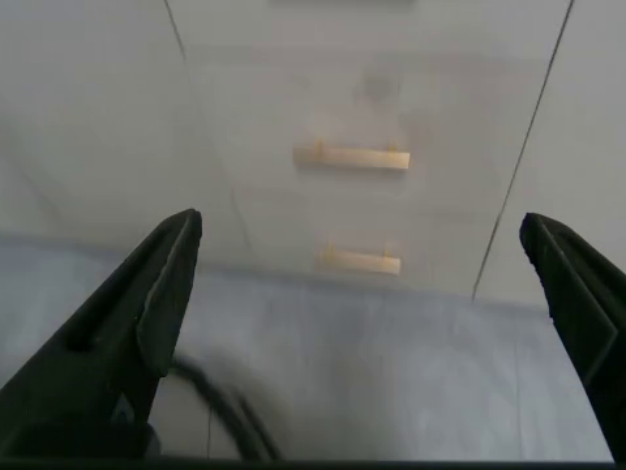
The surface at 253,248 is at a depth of 88 cm.
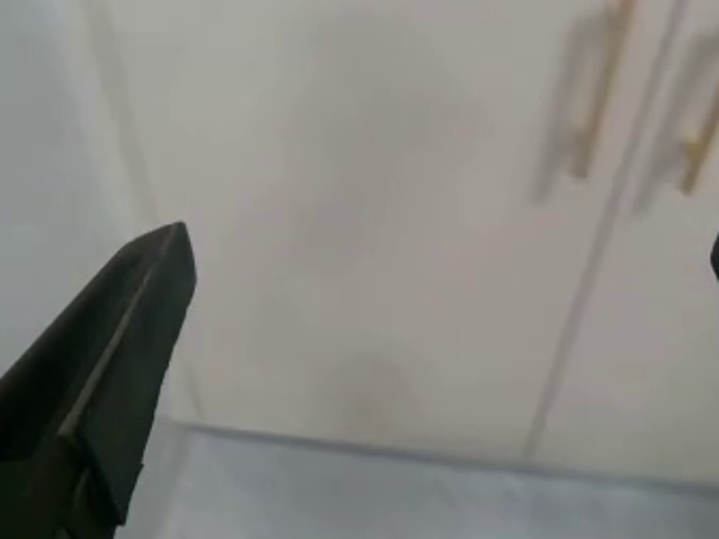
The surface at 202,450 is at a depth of 98 cm.
